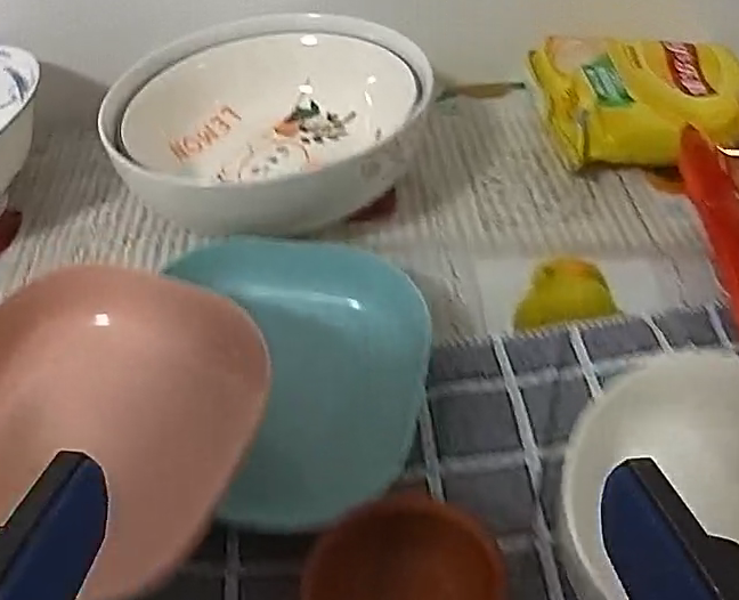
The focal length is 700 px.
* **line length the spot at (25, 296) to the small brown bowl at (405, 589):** 0.204 m
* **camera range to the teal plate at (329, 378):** 0.324 m
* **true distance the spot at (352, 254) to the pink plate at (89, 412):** 0.143 m
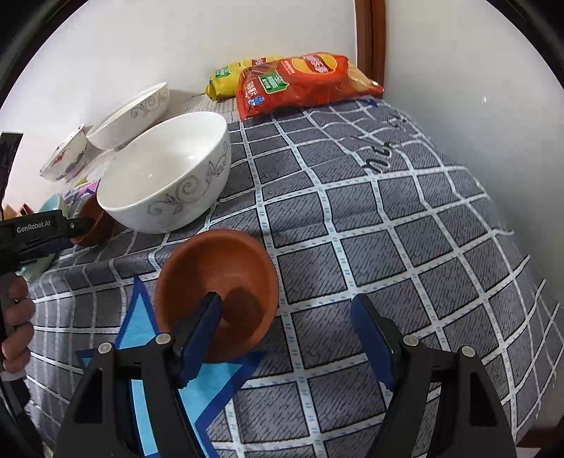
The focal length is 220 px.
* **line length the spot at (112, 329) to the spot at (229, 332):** 0.108 m
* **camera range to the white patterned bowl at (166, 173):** 0.182 m
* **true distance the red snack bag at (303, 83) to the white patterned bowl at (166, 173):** 0.196 m
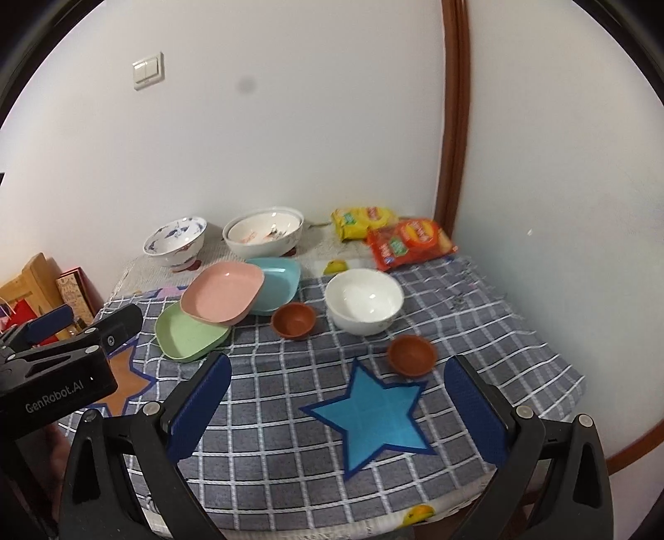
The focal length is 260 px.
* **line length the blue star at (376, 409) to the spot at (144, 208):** 0.758 m
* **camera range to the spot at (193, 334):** 0.397 m
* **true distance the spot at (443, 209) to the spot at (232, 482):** 0.845 m
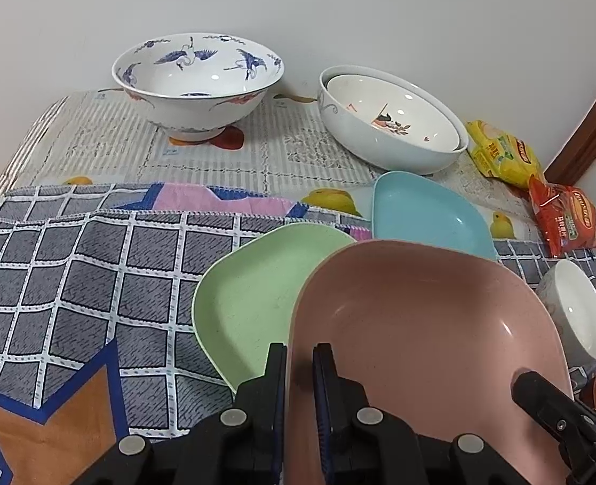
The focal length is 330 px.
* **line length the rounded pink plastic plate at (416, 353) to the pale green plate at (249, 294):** 0.126 m
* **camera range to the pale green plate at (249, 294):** 0.230 m
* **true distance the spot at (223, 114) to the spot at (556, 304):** 0.367 m
